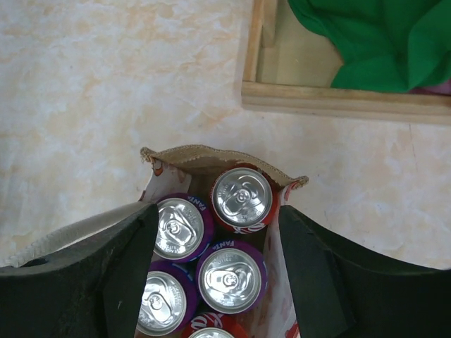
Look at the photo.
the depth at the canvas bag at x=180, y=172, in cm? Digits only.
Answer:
29.7
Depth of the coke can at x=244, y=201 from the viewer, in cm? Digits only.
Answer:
24.5
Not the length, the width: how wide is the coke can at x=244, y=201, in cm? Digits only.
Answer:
6.0
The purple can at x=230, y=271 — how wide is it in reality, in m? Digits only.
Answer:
0.061
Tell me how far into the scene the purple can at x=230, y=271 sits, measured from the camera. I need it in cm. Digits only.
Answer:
23.6
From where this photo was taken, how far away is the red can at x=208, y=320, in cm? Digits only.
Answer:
23.7
